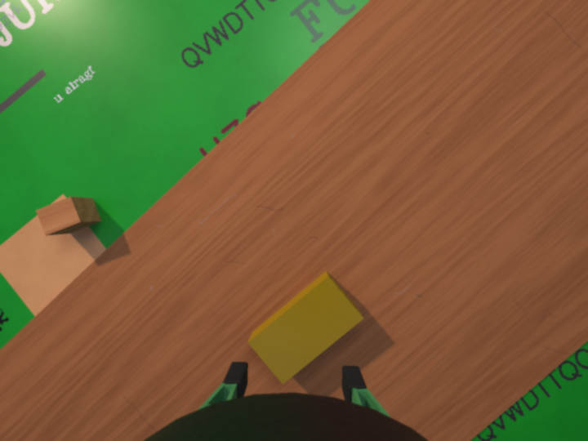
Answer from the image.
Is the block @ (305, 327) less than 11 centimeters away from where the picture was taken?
no
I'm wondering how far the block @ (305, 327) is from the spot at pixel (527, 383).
16.2 centimeters
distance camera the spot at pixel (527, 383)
Its depth is about 21.8 centimeters.
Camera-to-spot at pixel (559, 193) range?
The depth is 21.4 centimeters.
